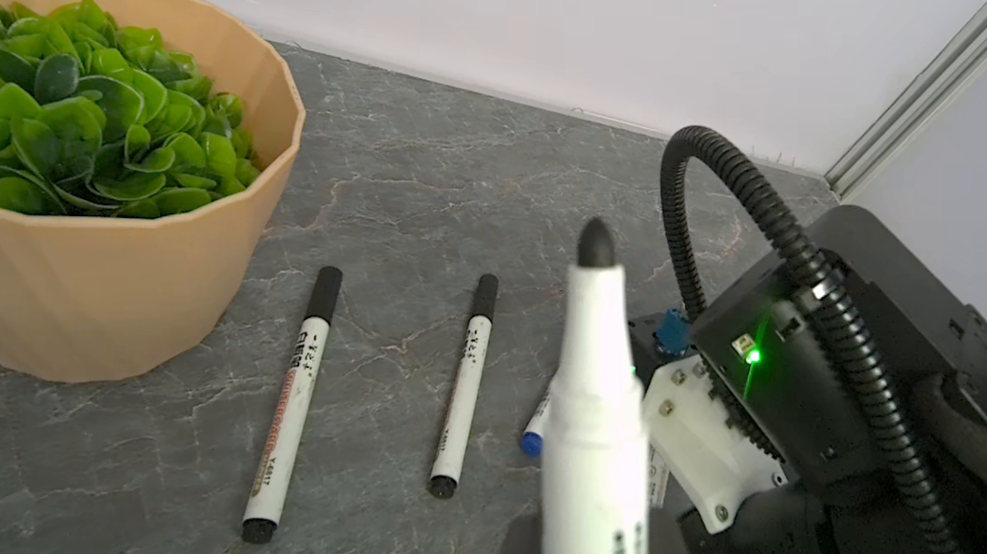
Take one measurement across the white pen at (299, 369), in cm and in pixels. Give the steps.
Actual size ≈ 13.5 cm
Opposite edges: (255, 542), (326, 266)
Size in pixels = sqrt((326 - 255)^2 + (542 - 266)^2) = 285 px
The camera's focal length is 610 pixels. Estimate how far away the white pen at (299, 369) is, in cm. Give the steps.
Depth = focal length * actual size / size in pixels = 610 * 13.5 / 285 = 28.9 cm
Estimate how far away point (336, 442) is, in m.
0.30
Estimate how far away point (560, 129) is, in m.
0.58
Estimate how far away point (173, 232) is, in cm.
20.9
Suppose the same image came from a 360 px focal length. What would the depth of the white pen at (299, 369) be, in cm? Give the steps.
Depth = focal length * actual size / size in pixels = 360 * 13.5 / 285 = 17.1 cm
